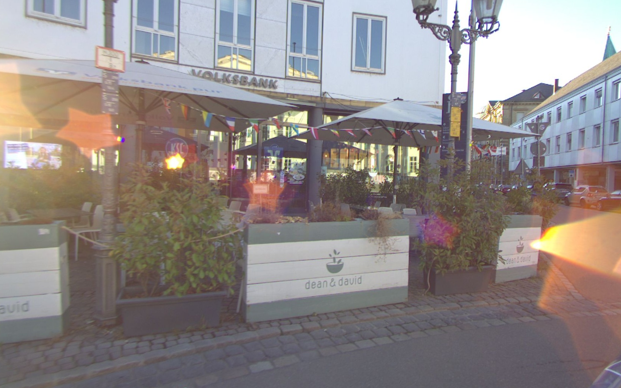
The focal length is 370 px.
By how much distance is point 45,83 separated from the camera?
613 cm

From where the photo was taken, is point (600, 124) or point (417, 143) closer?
point (417, 143)

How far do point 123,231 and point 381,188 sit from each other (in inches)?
313

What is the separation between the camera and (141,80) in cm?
501

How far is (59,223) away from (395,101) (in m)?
6.86

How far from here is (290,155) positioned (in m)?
20.2

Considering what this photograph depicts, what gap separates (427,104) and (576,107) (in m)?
43.0

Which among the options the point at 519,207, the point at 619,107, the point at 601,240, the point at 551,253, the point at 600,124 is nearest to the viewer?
the point at 519,207

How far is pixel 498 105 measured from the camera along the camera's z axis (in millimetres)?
77319

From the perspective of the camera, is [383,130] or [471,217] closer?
[471,217]

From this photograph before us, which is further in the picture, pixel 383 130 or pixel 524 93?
pixel 524 93

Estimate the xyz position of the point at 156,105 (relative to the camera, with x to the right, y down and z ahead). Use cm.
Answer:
(-282, -157, 687)

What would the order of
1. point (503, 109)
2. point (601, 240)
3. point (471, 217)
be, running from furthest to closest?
point (503, 109)
point (601, 240)
point (471, 217)

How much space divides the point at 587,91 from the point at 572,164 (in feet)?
26.4

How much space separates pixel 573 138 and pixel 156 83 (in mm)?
50226

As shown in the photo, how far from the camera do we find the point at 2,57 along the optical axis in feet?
15.4

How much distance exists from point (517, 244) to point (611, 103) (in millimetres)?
38931

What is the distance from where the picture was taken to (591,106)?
38.0 m

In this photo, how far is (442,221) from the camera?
15.6ft

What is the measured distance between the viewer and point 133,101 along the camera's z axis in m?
6.54

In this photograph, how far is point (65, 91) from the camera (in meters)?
7.00

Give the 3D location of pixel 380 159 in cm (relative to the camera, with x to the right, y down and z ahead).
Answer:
(1073, -511, 5689)

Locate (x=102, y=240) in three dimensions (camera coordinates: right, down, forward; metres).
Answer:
(-2.00, 0.43, 3.66)
